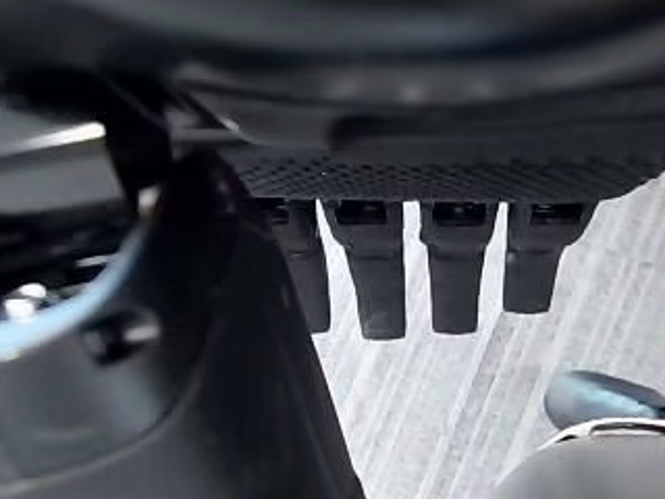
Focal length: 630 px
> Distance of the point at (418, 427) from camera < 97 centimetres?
yes
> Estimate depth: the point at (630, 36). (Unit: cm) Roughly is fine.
5
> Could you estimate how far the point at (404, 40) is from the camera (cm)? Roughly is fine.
5
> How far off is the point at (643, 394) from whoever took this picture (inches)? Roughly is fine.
19
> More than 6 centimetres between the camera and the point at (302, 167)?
yes
